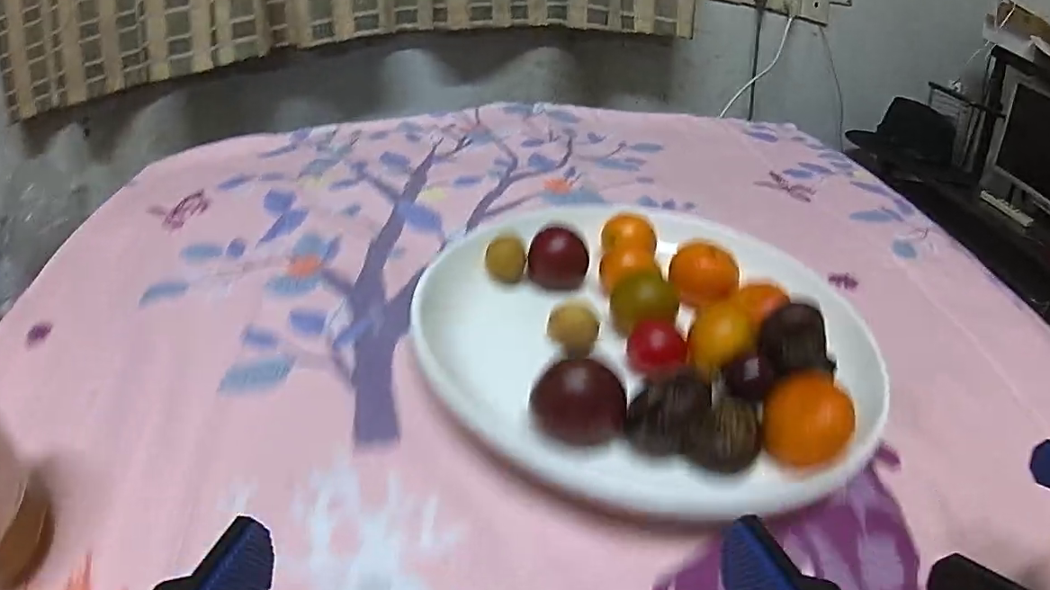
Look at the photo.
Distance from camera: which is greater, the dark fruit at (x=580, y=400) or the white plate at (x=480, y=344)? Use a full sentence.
Of the dark fruit at (x=580, y=400) and the white plate at (x=480, y=344), the one with the larger depth is the white plate.
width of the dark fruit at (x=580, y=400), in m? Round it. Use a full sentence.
For the dark fruit at (x=580, y=400), the width is 0.04 meters.
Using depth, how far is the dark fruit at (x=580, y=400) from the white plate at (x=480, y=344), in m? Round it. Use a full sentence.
The Euclidean distance from the dark fruit at (x=580, y=400) to the white plate at (x=480, y=344) measures 0.09 meters.
